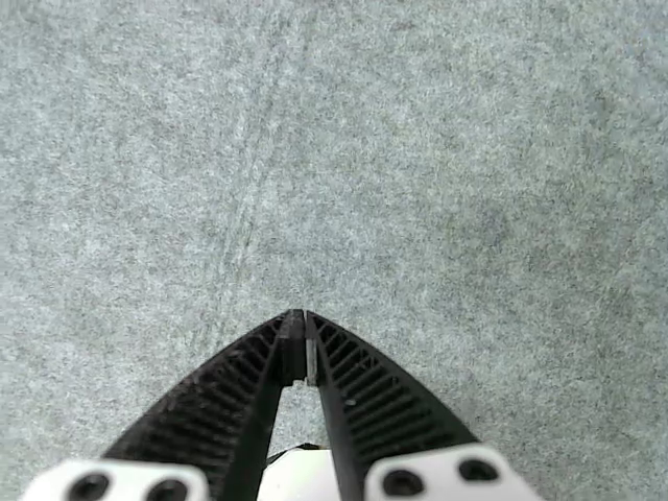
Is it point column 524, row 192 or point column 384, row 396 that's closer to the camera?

Point column 384, row 396.

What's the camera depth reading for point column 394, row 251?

Approximately 9.4 inches.

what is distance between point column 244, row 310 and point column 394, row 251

Approximately 3.3 inches.

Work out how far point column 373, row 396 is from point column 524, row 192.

Approximately 6.7 inches.

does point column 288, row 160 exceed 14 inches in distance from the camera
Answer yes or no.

No.

